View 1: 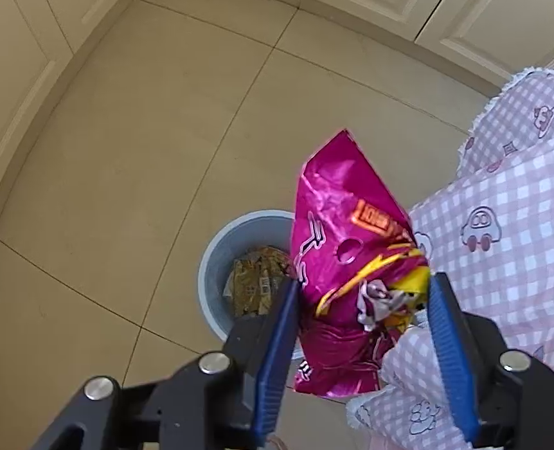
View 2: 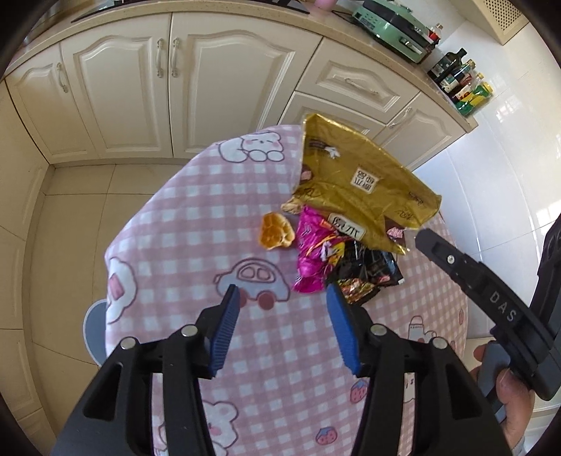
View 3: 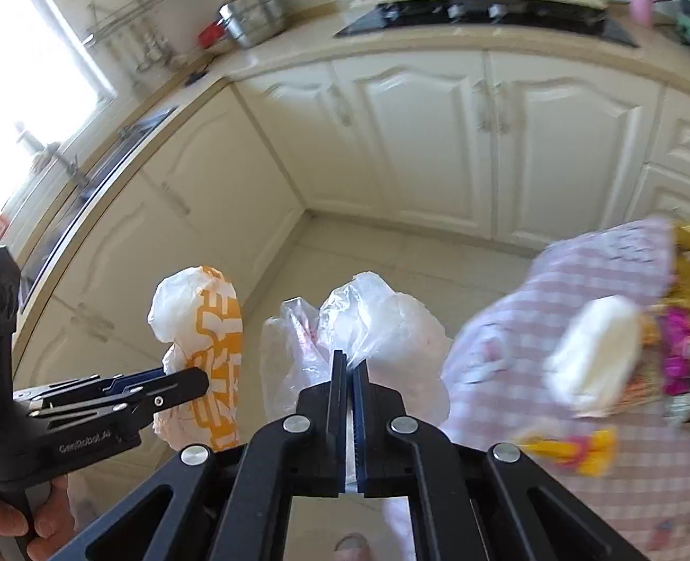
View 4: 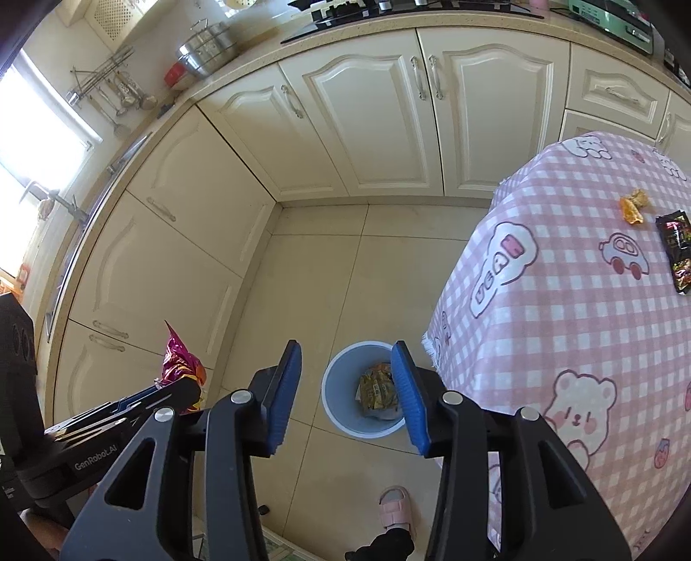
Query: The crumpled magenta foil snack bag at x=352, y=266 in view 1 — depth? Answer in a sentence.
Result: The distance from the camera to the crumpled magenta foil snack bag at x=352, y=266 in view 1 comes out to 11.1 centimetres.
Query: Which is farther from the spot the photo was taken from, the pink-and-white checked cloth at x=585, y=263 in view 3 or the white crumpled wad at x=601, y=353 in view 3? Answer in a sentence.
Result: Of the pink-and-white checked cloth at x=585, y=263 in view 3 and the white crumpled wad at x=601, y=353 in view 3, the camera is farther from the pink-and-white checked cloth.
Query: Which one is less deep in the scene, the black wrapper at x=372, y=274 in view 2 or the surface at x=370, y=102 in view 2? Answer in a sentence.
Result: In the depth comparison of the black wrapper at x=372, y=274 in view 2 and the surface at x=370, y=102 in view 2, the closer one is the black wrapper at x=372, y=274 in view 2.
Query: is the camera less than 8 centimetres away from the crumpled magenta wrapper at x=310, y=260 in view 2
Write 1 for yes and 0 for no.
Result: 0
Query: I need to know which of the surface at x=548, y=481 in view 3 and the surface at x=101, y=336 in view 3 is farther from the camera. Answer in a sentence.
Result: From the camera's viewpoint, the farther of the surface at x=548, y=481 in view 3 and the surface at x=101, y=336 in view 3 is the surface at x=101, y=336 in view 3.
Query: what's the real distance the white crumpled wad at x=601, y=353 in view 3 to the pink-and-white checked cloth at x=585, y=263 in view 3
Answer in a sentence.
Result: The pink-and-white checked cloth at x=585, y=263 in view 3 lies at a distance from the white crumpled wad at x=601, y=353 in view 3 of about 12.3 centimetres.
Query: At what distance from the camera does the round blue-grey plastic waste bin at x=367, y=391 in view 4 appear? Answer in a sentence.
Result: The round blue-grey plastic waste bin at x=367, y=391 in view 4 sits 77.6 centimetres from the camera.
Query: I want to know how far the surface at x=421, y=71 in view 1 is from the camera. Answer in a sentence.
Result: The distance from the camera to the surface at x=421, y=71 in view 1 comes out to 102.7 centimetres.
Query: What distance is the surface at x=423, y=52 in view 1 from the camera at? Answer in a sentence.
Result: The distance between the lens and the surface at x=423, y=52 in view 1 is 98.6 centimetres.
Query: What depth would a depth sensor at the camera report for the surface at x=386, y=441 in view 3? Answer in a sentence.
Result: From the look of it, the surface at x=386, y=441 in view 3 is 7.6 centimetres from the camera.
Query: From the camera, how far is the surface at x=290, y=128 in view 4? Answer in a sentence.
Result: The surface at x=290, y=128 in view 4 has a depth from the camera of 82.7 centimetres.
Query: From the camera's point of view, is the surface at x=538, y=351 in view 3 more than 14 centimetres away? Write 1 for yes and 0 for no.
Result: 1
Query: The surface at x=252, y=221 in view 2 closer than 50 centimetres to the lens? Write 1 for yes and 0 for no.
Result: 1
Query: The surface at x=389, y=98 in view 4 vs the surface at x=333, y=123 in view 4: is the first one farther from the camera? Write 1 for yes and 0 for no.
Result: 0
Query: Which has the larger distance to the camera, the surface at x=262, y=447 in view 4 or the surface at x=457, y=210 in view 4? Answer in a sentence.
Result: Of the surface at x=262, y=447 in view 4 and the surface at x=457, y=210 in view 4, the more remote from the camera is the surface at x=457, y=210 in view 4.
